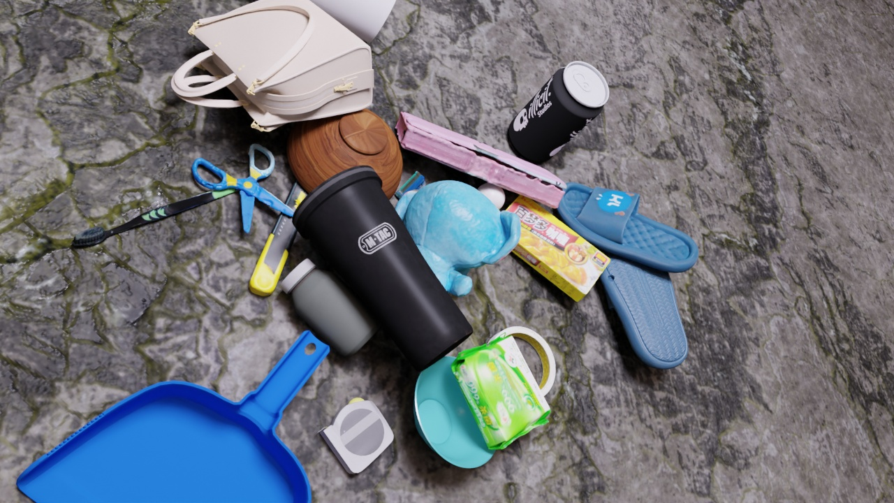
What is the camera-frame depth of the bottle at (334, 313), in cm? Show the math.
Opposite edges: (292, 270), (362, 346)
Real size across the line of sight: about 11.3 cm
Apparent size = sqrt((362 - 292)^2 + (346 - 270)^2) = 103 px
Focal length: about 640 px
Distance from the camera = focal length * real size / apparent size = 640 * 11.3 / 103 = 70.2 cm
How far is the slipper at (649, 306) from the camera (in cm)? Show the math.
Opposite edges: (624, 260), (670, 368)
Real size across the line of sight: about 16.1 cm
Apparent size = sqrt((670 - 624)^2 + (368 - 260)^2) = 117 px
Distance from the camera = focal length * real size / apparent size = 640 * 16.1 / 117 = 88.1 cm
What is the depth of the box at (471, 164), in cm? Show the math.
Opposite edges: (395, 126), (564, 194)
Real size across the line of sight: about 24.1 cm
Apparent size = sqrt((564 - 395)^2 + (194 - 126)^2) = 182 px
Distance from the camera = focal length * real size / apparent size = 640 * 24.1 / 182 = 84.7 cm
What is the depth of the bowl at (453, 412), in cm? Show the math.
Opposite edges: (428, 367), (471, 468)
Real size across the line of sight: about 12.1 cm
Apparent size = sqrt((471 - 428)^2 + (468 - 367)^2) = 110 px
Distance from the camera = focal length * real size / apparent size = 640 * 12.1 / 110 = 70.4 cm
